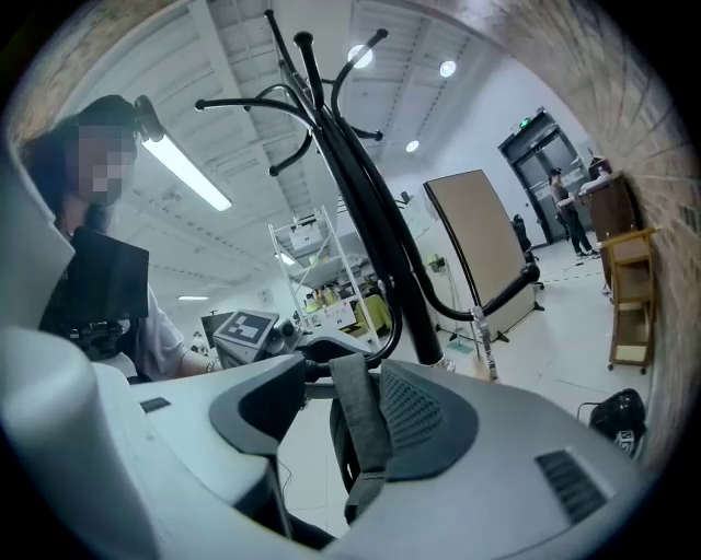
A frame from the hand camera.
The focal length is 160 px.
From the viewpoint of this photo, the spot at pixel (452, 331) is 189 cm away.
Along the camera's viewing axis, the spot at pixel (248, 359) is 15 cm out.
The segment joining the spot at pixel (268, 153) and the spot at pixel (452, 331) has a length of 306 cm.
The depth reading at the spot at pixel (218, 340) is 16 cm.
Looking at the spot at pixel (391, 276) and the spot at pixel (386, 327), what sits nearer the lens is the spot at pixel (391, 276).
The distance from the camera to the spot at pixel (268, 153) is 144 cm.
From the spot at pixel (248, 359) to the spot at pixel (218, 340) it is 5 cm.
